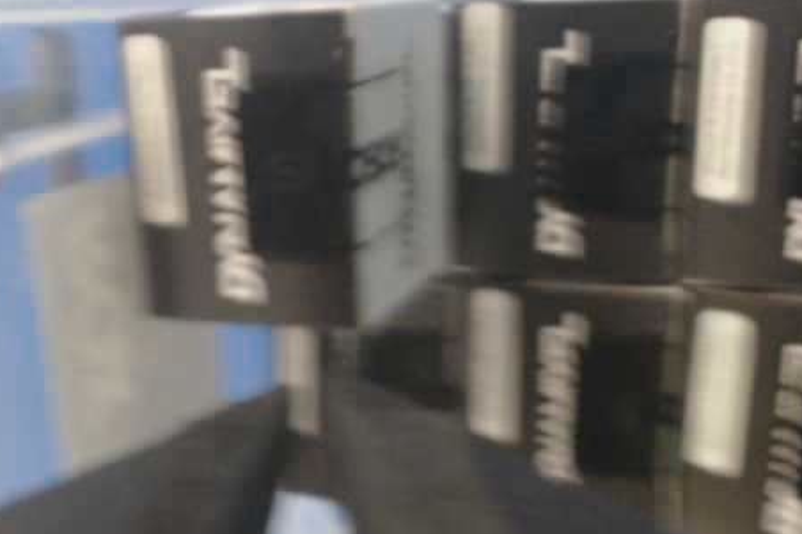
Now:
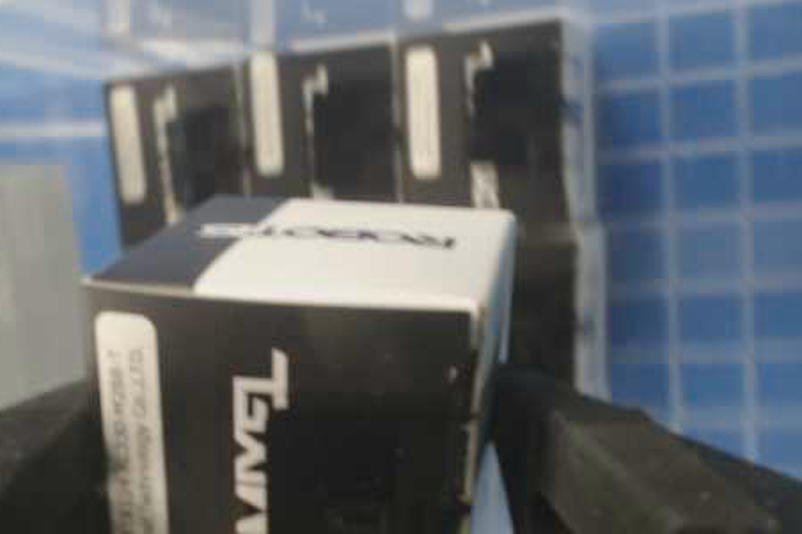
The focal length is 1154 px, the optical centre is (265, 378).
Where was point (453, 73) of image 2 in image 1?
[779, 58]
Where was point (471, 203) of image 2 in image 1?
[779, 244]
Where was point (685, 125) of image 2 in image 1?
out of view
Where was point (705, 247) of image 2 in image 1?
out of view
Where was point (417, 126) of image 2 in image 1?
[713, 129]
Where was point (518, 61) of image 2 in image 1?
out of view
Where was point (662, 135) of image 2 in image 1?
out of view
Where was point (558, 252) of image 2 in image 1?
out of view
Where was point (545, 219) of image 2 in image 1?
out of view
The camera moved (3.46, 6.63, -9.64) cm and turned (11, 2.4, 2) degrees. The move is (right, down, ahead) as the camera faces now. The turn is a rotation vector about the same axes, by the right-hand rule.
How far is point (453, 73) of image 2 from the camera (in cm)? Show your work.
Same point in image 1: (779, 58)
Lens distortion: small
With the camera's turn undone = (779, 58) rotated by (-11, -2.4, -2) degrees = (699, 275)
Parallax in x = 699 - 453 = 246 px
Pixels from centre = 699 - 265 = 434 px
Depth = (focal length * move right - pixels from centre * move ahead) / parallax = (1154 * 3.46 - 434 * (-9.64)) / 246 = (3992.84 - (-4183.76)) / 246 = 8176.6 / 246 = 33.2 cm
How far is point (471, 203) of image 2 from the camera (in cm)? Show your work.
Same point in image 1: (779, 244)
Lens distortion: small
With the camera's turn undone = (779, 244) rotated by (-11, -2.4, -2) degrees = (719, 450)
Parallax in x = 719 - 471 = 248 px
Pixels from centre = 719 - 265 = 454 px
Depth = (focal length * move right - pixels from centre * move ahead) / parallax = (1154 * 3.46 - 454 * (-9.64)) / 248 = (3992.84 - (-4376.56)) / 248 = 8369.4 / 248 = 33.7 cm
